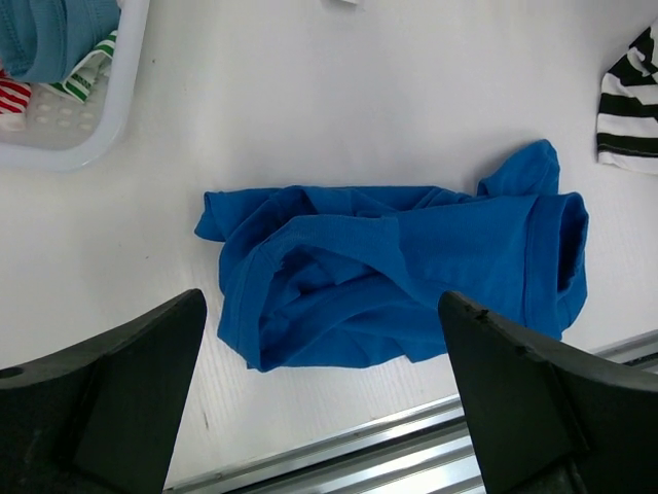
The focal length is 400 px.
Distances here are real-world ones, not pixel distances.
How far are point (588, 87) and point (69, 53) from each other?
17.06 inches

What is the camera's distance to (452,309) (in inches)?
5.51

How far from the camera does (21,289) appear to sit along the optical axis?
1.018ft

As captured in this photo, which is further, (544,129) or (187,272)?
(544,129)

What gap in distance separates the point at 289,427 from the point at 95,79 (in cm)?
32.1

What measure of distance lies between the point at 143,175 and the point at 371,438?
294 millimetres

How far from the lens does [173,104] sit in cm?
32.7

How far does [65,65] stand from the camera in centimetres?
26.8

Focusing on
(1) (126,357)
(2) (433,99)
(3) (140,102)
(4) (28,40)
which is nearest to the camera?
(1) (126,357)

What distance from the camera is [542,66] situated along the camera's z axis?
369 millimetres

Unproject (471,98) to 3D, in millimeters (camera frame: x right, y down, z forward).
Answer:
(127, -138, 360)

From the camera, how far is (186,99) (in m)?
0.328

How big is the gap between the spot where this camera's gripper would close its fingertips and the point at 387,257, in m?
0.129

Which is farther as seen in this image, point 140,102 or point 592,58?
point 592,58

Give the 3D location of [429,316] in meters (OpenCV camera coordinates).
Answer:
(0.077, 0.051, 0.312)

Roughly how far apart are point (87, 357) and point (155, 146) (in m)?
0.278

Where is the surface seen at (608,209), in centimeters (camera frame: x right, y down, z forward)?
(26.4, -3.9, 37.7)

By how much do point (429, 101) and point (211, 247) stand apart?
0.228 meters

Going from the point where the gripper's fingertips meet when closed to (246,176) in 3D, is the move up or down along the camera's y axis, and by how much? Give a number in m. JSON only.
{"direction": "up", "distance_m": 0.081}

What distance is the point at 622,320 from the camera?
1.242 ft

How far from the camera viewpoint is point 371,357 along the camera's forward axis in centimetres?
32.7

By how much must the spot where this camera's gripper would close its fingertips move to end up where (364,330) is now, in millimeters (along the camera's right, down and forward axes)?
(29, 44, 166)

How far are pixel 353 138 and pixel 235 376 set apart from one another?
0.224 metres

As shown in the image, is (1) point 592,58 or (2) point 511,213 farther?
(1) point 592,58

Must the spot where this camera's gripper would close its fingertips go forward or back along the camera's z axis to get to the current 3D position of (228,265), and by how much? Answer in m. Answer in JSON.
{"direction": "forward", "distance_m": 0.149}

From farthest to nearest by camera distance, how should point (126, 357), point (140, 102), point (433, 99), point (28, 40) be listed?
point (433, 99), point (140, 102), point (28, 40), point (126, 357)

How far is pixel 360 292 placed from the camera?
1.010 ft
